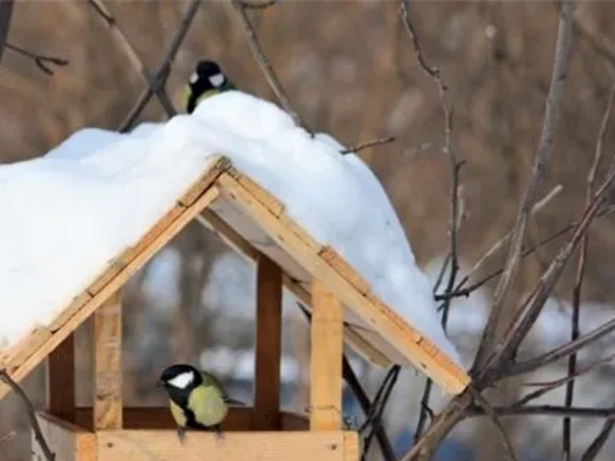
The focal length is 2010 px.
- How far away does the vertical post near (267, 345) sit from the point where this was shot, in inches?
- 96.1 in or so.
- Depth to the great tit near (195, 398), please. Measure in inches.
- The depth is 85.2 in.
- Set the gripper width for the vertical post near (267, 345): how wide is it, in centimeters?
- I'd say 3.0 cm.
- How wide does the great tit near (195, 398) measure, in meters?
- I'd put it at 0.061 m.
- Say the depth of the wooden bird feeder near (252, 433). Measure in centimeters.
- I'd say 214.0 cm.
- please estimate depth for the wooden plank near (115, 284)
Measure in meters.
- It's roughly 2.026 m from the lens.
